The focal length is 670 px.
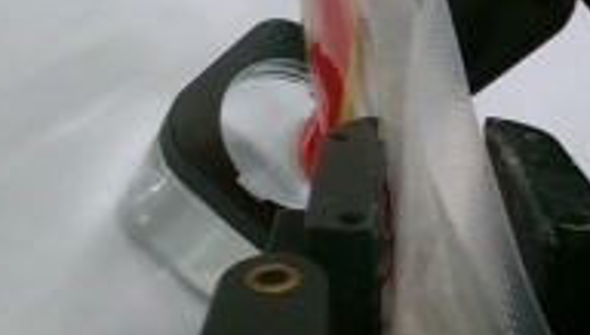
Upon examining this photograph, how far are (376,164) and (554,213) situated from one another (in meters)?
0.028

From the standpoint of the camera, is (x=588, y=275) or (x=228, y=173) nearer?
(x=588, y=275)

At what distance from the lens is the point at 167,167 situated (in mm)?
215

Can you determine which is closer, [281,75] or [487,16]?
[487,16]

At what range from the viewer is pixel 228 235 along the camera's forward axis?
0.731 feet

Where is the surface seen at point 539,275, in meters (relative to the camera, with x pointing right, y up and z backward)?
(0.030, -0.013, -0.079)

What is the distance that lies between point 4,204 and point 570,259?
0.758 ft

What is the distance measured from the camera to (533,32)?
0.661ft

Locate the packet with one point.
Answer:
[437,259]

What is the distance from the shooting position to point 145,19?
31.5 cm

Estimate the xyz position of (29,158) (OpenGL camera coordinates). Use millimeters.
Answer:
(-102, 4, -270)

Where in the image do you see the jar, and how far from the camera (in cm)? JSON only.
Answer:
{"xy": [207, 192], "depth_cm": 20.9}

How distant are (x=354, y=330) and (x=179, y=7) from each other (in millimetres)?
268

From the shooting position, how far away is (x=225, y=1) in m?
0.338

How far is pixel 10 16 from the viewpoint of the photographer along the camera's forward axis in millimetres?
289

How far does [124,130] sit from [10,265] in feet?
0.232

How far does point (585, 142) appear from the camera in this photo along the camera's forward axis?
1.334 ft

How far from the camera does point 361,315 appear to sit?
8.3cm

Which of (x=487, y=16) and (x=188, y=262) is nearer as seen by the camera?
(x=487, y=16)
